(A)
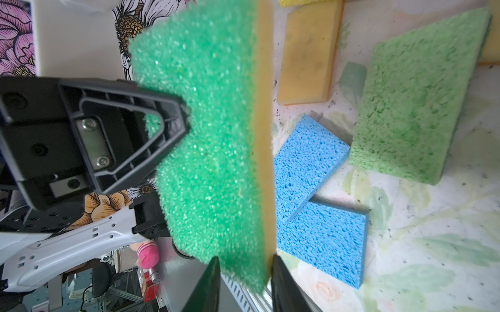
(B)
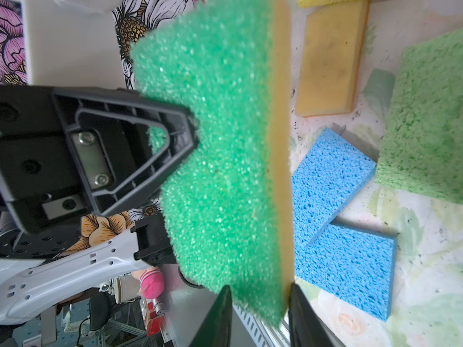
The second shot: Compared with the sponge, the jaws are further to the left in the image.
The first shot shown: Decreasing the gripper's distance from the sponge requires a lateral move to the right.
